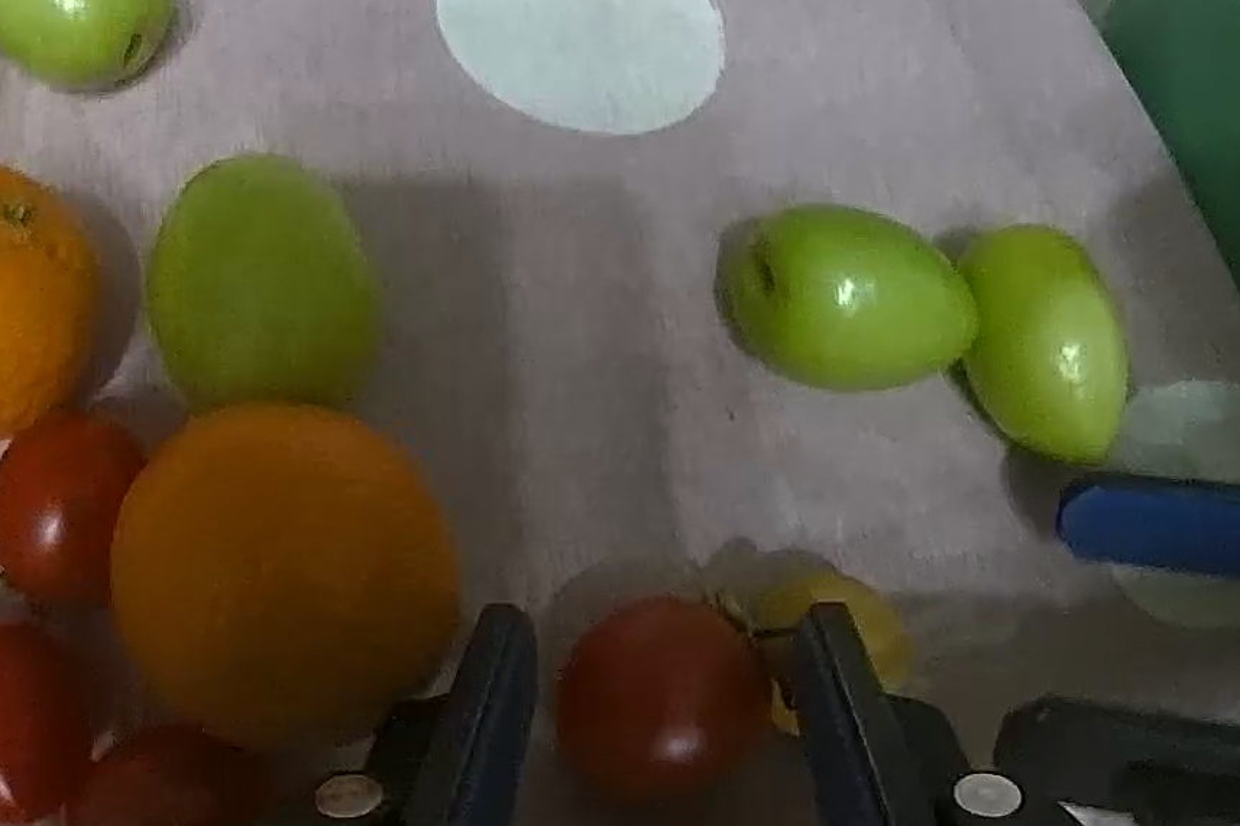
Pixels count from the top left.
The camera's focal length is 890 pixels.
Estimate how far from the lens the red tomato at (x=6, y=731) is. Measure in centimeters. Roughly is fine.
Its depth is about 8 cm.
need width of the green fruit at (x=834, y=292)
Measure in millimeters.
Probably around 32 mm.
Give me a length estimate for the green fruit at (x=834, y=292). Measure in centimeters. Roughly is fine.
I make the green fruit at (x=834, y=292) about 5 cm.
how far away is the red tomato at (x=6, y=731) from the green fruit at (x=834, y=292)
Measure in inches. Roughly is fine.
Roughly 6 in.
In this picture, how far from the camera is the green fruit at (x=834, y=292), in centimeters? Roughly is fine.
Estimated at 15 cm.
